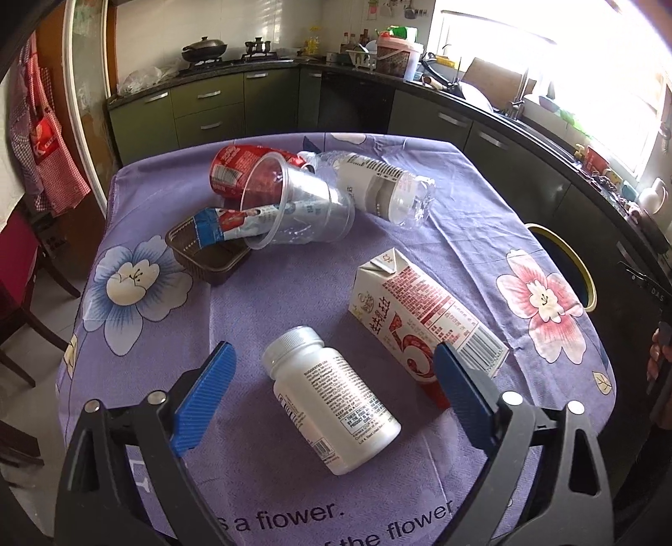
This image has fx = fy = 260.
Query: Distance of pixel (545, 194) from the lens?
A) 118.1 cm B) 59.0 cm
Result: B
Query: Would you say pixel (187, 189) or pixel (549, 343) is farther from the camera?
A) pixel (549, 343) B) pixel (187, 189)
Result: B
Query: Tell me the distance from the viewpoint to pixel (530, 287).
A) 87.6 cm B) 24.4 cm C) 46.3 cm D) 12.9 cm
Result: B
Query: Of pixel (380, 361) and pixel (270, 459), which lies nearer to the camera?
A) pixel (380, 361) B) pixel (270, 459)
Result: B
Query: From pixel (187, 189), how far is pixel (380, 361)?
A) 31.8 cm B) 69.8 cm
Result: A
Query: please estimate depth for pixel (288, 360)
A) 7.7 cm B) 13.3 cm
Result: B
